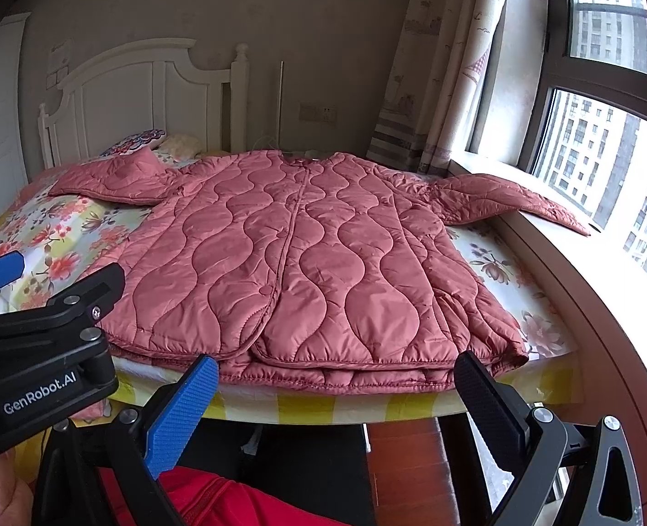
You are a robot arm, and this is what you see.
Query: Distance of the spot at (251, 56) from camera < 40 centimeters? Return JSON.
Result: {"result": false}
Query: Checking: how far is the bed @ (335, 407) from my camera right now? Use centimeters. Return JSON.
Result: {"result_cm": 25.9}
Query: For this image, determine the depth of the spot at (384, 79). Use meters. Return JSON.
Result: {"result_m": 1.144}
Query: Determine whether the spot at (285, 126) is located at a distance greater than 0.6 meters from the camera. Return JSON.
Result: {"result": true}
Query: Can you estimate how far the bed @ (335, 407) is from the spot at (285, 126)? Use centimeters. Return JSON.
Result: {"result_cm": 133.2}
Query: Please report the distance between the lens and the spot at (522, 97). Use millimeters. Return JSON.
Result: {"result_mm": 717}
